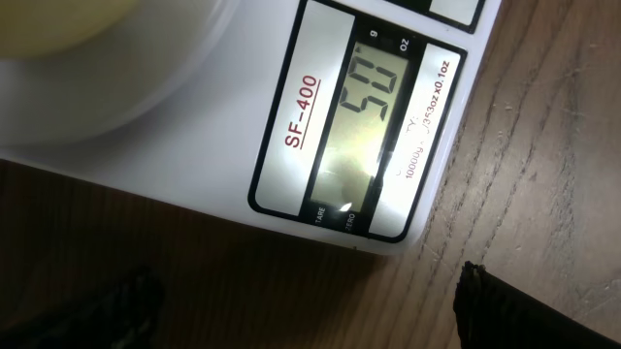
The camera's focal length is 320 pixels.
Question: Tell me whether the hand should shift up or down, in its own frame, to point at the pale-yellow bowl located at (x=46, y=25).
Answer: Up.

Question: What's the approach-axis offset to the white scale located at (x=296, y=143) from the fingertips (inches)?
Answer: Approximately 0.9 in.

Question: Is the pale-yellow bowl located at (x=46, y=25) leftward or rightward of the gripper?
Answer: Left.

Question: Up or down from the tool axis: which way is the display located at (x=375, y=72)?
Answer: Up.

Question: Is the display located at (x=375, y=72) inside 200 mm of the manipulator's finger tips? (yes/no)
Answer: Yes.

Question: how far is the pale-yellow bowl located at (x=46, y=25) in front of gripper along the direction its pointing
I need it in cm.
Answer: Approximately 1.1 cm.

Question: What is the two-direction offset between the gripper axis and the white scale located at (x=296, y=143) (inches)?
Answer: 0.2 in to the left, then 1.5 in up.

